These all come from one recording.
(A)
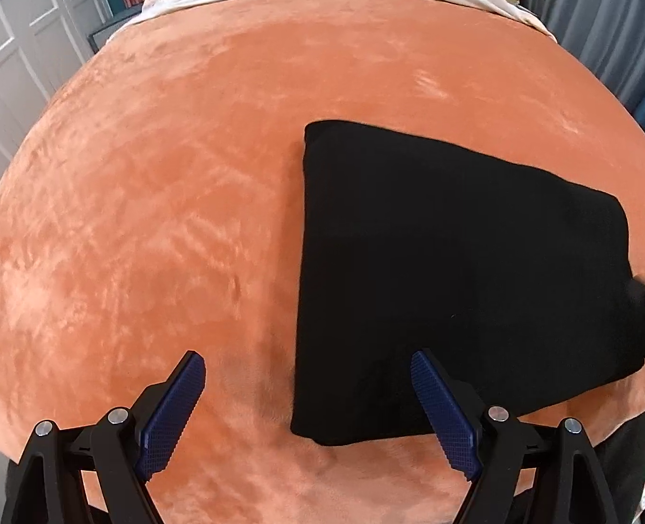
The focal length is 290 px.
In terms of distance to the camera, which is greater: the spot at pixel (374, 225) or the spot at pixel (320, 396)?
I'd go with the spot at pixel (374, 225).
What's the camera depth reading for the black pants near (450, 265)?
18.8 cm from the camera.
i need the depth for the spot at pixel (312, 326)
It's roughly 18.0 cm from the lens.
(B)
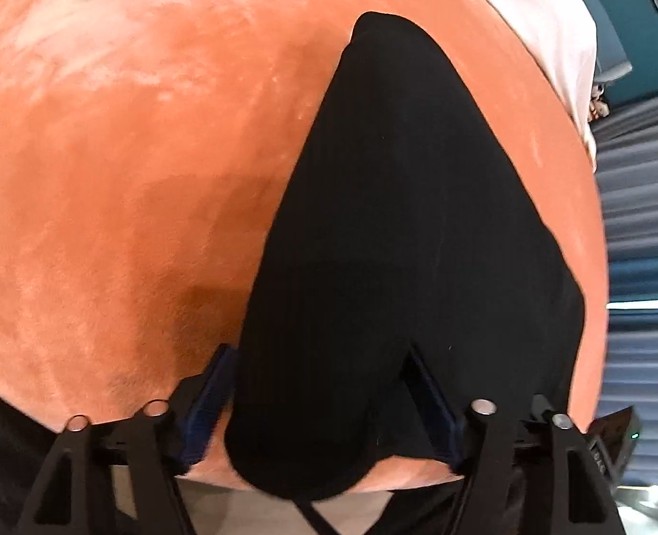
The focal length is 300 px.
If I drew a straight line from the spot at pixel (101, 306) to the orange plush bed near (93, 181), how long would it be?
Just about 5.2 cm.
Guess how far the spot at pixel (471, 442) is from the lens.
Around 6.4 cm.
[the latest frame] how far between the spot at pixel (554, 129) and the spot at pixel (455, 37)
Roughly 43.5 cm in a straight line.
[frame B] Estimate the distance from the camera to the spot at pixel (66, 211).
Maybe 8.4 cm.
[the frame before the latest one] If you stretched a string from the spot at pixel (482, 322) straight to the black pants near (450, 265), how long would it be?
Estimated: 4.5 cm.
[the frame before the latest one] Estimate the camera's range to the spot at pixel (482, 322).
It's 17.3 cm away.
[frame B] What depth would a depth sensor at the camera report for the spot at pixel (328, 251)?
Somewhere near 9.8 cm.
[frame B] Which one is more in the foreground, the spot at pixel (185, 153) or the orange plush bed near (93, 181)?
It looks like the orange plush bed near (93, 181) is nearer.
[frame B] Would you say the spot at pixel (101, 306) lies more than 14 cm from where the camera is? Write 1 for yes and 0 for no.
0
